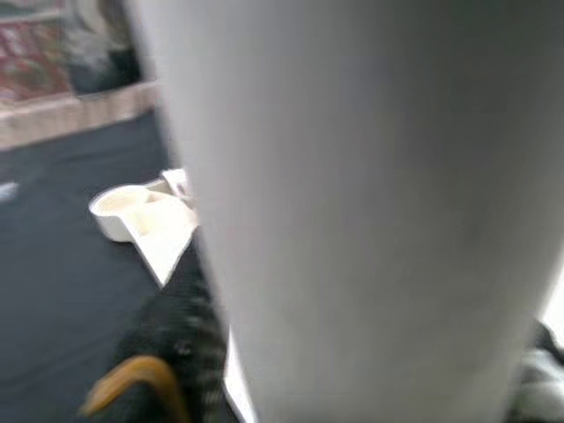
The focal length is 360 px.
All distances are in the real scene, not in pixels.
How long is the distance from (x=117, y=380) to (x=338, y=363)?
39 millimetres

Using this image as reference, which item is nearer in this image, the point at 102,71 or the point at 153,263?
the point at 153,263

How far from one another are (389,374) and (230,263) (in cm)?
3.6

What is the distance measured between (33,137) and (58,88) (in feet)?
0.463

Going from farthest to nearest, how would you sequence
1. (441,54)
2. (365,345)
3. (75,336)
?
(75,336) > (365,345) > (441,54)

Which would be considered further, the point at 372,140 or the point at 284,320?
the point at 284,320

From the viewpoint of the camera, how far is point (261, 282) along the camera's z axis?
0.198 feet

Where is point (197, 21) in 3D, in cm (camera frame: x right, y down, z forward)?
(-1.0, -2.2, 4.1)

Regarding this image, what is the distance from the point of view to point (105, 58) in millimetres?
908

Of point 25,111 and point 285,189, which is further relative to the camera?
point 25,111

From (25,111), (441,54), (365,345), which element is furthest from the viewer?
(25,111)

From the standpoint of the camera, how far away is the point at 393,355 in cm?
6.3

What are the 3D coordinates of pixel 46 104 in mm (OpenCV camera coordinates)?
(-605, -268, 905)

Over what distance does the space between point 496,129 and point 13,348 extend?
332mm

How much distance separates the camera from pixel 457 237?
0.048 m

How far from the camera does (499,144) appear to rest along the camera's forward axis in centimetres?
4.2

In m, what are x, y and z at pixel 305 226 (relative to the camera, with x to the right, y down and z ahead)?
(0.003, 0.002, 0.051)

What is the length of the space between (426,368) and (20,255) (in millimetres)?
411

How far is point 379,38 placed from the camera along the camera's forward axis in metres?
0.038

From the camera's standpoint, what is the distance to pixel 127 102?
0.953 metres

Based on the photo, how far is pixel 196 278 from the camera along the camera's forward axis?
0.074m

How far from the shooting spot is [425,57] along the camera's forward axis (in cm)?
3.9
